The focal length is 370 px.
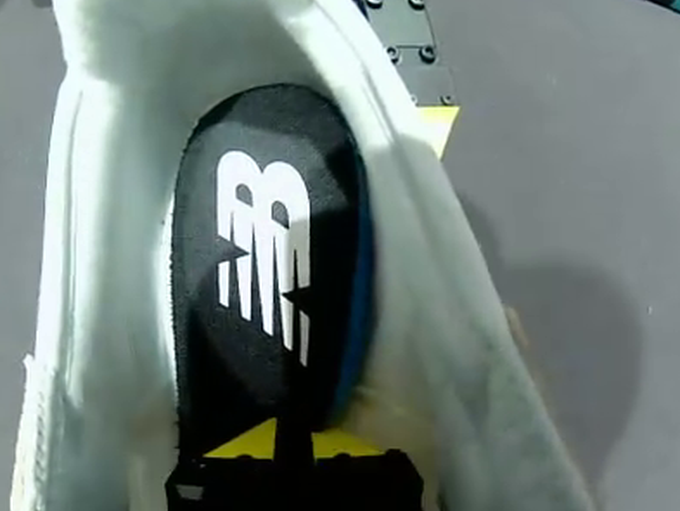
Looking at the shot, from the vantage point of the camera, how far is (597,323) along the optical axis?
13.3 cm

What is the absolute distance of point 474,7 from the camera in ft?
0.536

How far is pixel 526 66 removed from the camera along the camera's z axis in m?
0.156

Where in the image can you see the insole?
(260, 271)

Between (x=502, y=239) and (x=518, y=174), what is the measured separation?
0.104ft

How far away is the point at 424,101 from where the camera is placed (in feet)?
0.307

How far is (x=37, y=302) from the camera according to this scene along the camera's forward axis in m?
0.136

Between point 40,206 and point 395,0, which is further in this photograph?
point 40,206

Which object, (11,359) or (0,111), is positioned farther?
(0,111)

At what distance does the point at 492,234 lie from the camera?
0.460ft

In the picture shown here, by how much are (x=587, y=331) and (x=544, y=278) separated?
0.109 feet

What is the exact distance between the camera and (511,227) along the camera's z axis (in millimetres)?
141

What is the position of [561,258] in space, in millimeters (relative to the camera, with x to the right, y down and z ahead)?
(96, -1, 138)

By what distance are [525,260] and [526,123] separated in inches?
2.57

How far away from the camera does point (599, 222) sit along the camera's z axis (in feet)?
0.463

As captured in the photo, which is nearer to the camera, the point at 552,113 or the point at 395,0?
the point at 395,0

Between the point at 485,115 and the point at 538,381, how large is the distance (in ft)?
0.382

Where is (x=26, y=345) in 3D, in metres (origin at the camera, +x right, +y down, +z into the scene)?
(-0.158, 0.043, 0.132)
